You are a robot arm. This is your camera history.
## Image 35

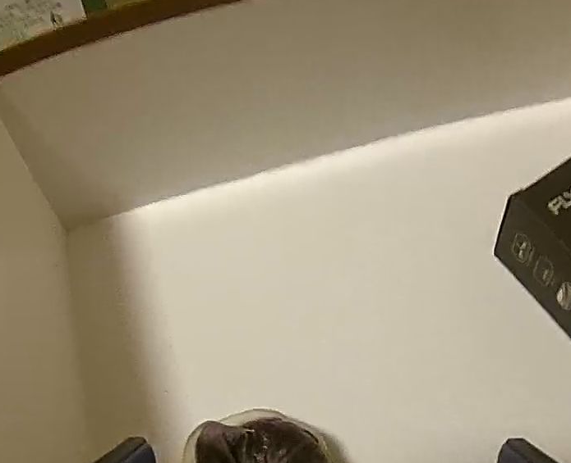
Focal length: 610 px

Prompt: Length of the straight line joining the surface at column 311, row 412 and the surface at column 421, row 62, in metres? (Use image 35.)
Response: 0.172 m

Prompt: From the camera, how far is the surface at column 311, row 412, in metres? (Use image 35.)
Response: 0.240 m

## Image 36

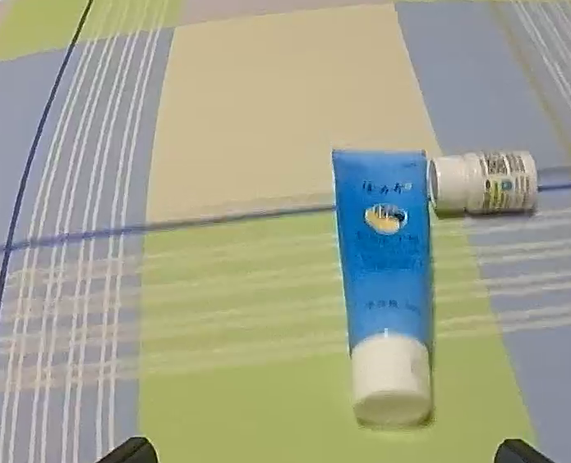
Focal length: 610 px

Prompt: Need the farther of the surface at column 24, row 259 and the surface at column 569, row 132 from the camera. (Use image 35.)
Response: The surface at column 569, row 132

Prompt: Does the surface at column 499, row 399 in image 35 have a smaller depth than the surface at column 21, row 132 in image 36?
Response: Yes

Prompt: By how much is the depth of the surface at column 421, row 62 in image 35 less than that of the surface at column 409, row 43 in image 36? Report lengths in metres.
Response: 0.070 m

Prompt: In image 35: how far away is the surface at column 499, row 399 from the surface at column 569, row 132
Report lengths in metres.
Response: 0.172 m

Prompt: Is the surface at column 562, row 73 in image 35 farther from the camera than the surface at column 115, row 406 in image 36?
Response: Yes

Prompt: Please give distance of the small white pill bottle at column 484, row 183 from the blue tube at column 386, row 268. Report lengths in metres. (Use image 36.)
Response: 0.068 m

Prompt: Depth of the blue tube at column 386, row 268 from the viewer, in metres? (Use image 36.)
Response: 0.227 m

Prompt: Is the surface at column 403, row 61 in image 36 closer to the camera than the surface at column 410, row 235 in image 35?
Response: No

